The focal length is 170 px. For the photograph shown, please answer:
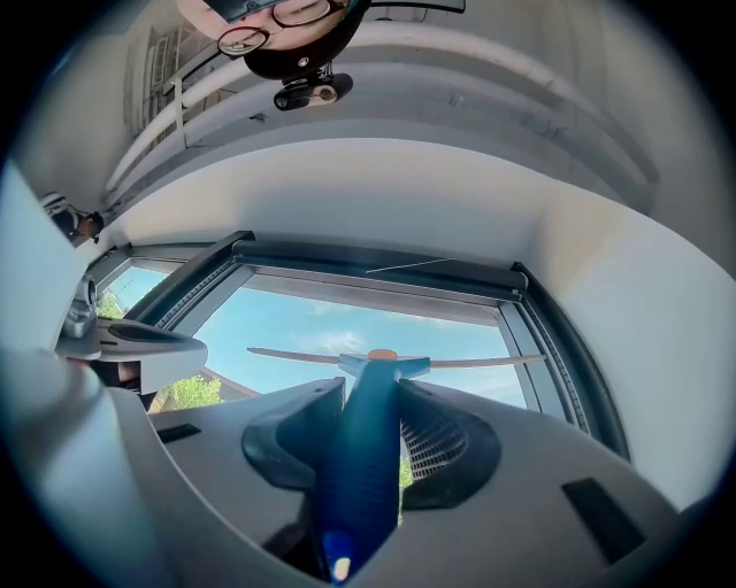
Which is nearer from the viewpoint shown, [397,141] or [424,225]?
[397,141]

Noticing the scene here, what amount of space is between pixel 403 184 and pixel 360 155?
0.12 metres

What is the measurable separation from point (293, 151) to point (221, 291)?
1.342 ft

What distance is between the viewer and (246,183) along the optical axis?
1.314ft

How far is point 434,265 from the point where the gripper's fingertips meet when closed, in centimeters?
34.2

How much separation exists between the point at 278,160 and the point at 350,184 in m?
0.21

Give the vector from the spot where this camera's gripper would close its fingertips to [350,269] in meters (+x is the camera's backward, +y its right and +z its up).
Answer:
(-0.286, -0.039, 0.112)

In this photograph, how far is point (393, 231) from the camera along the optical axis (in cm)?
44.4

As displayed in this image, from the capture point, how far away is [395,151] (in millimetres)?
322

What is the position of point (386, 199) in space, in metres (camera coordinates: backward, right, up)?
(-0.395, 0.041, 0.237)

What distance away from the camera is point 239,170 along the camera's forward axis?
37.5cm

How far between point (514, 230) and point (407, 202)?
302mm

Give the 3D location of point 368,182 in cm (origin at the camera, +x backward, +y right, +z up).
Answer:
(-37.5, -0.4, 27.4)

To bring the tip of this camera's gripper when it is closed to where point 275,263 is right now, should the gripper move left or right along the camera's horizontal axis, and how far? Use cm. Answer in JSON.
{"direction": "left", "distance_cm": 23.6}

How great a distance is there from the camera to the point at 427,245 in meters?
0.45

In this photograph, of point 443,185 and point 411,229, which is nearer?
point 443,185

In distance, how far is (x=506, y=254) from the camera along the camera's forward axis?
16.38 inches

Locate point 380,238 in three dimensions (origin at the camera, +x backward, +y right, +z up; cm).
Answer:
(-46.3, 2.6, 15.7)

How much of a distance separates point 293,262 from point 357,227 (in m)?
0.19

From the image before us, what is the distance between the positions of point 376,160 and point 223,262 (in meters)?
0.48

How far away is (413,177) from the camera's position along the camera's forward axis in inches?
13.88

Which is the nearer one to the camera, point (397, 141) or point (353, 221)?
point (397, 141)

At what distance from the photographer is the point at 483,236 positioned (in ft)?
1.32

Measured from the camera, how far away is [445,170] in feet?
1.08
